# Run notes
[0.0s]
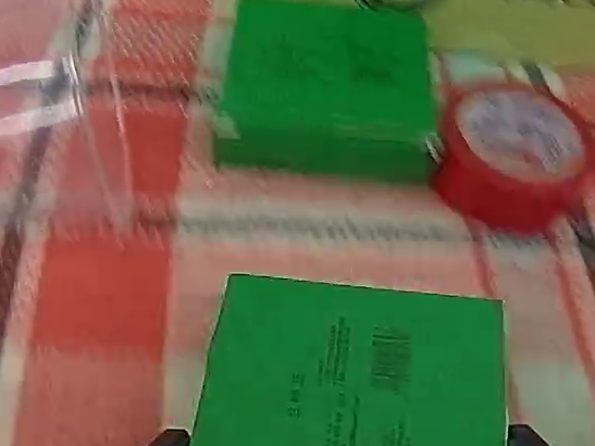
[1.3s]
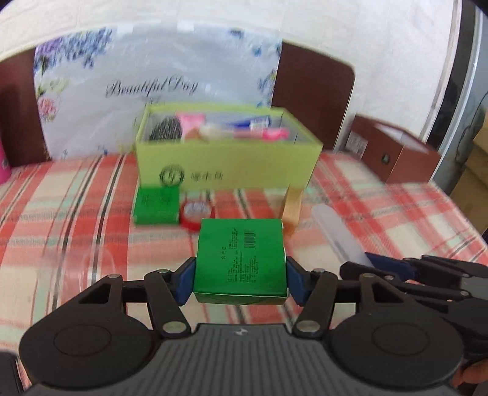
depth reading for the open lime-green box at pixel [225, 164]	12.4 in
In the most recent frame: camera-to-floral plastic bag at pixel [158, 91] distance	13.9 in
